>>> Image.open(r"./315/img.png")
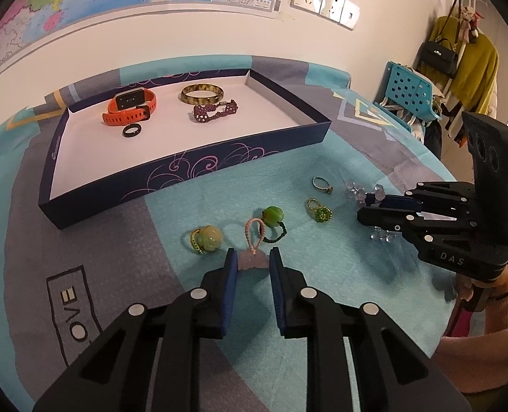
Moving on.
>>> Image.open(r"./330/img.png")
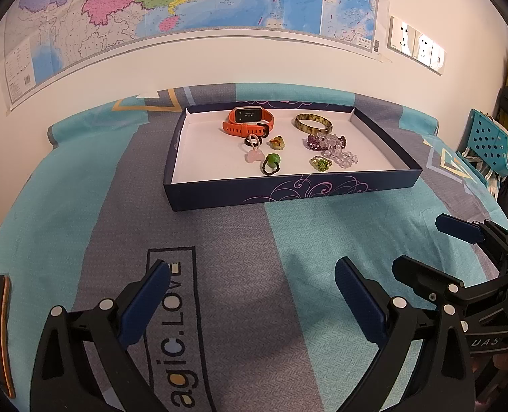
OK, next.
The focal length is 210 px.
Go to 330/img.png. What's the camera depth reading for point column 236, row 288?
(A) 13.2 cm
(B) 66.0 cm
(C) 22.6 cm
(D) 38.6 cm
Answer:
A
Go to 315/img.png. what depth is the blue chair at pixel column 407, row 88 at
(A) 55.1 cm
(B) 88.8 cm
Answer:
A
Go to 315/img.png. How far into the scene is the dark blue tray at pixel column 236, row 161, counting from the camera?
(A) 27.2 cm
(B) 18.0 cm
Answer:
B
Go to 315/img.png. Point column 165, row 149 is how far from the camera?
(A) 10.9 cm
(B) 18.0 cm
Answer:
B
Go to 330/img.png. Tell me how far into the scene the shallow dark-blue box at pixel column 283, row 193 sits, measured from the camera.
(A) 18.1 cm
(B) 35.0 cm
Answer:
A
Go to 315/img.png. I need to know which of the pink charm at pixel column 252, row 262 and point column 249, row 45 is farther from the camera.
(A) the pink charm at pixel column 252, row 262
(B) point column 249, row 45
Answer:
B
